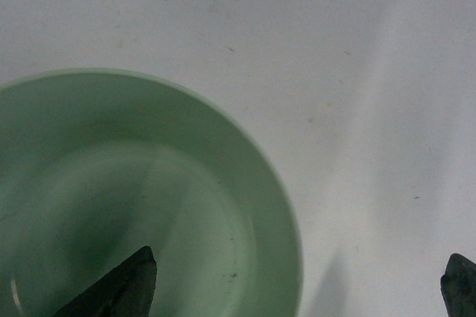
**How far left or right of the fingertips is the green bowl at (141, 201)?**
Left: 6 centimeters.

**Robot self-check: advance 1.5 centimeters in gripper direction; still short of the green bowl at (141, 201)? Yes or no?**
Yes.

